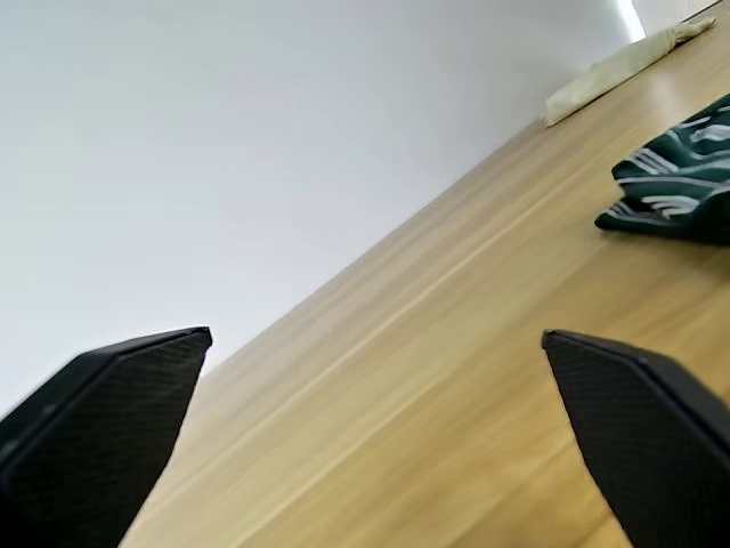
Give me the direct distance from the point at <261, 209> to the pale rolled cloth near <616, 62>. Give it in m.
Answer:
0.643 metres.
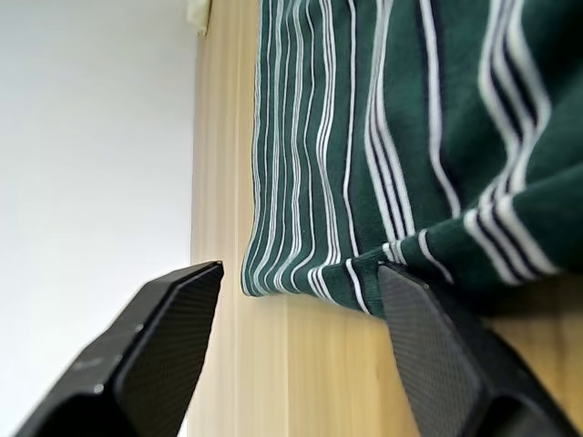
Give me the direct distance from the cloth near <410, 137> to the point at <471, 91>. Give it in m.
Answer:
0.021 metres.
